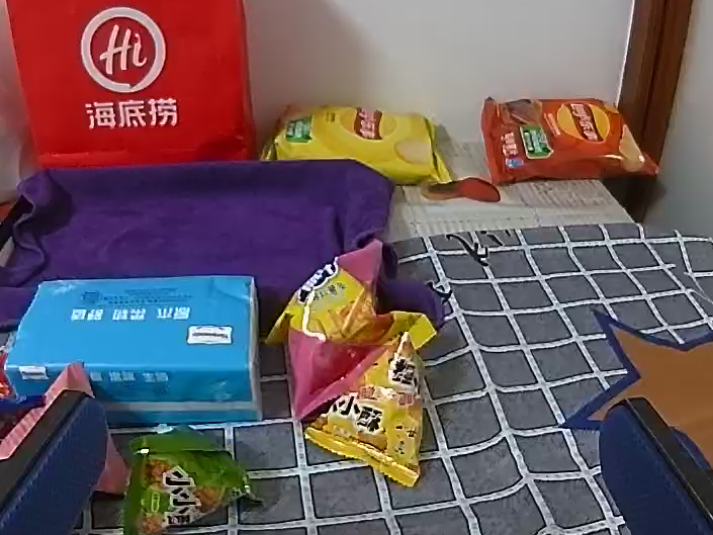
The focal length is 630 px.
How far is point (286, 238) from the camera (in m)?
0.54
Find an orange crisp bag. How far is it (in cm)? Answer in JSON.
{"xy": [562, 139], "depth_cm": 65.2}
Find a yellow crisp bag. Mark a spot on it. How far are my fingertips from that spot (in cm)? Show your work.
Where the fingertips would meet: at (358, 396), depth ≈ 12.9 cm
Yellow crisp bag: at (359, 139), depth ≈ 63.1 cm
Ahead = object depth - fingertip depth = 63.1 - 12.9 = 50.2 cm
Right of the fingertips ≈ 0.5 cm
Down from the fingertips ≈ -12.3 cm
Total distance = √(ahead² + right² + down²) = √(50.2² + 0.5² + (-12.3)²) = 51.7 cm
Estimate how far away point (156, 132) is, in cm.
58.1
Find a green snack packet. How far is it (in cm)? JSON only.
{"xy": [177, 481], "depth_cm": 28.3}
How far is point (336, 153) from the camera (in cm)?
61.3
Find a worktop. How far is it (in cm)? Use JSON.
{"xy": [542, 198], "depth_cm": 62.5}
